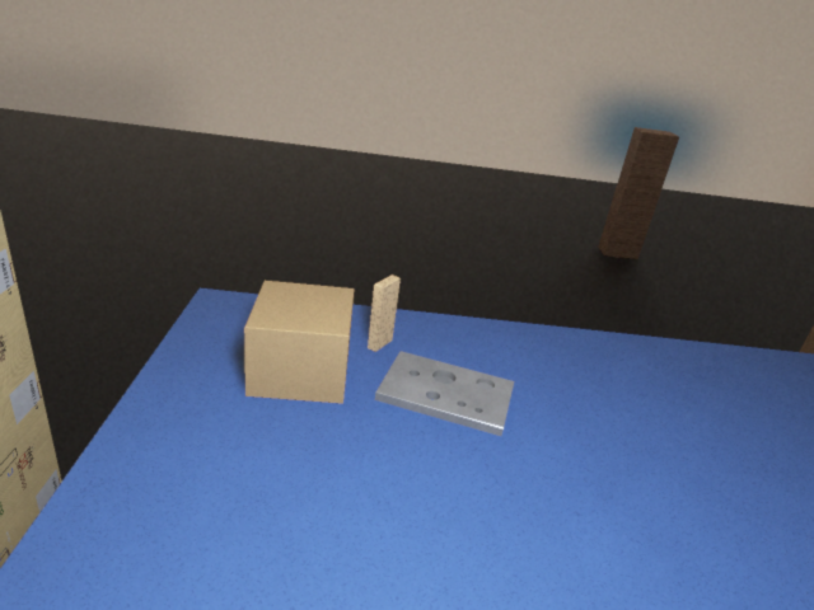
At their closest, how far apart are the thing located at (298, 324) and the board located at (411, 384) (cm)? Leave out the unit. 3
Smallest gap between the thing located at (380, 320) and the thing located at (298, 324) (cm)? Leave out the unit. 2
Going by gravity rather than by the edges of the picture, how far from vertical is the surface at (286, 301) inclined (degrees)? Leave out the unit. 90
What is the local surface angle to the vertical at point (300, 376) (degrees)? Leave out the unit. 0
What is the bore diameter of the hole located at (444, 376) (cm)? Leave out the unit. 2
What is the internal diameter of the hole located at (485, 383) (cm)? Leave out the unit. 2
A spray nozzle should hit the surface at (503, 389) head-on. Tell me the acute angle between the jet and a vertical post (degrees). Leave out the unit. 0
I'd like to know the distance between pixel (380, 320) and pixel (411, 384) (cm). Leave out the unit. 8
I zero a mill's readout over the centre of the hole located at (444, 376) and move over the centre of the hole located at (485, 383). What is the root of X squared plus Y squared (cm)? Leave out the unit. 4
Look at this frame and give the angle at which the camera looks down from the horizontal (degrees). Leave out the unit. 28
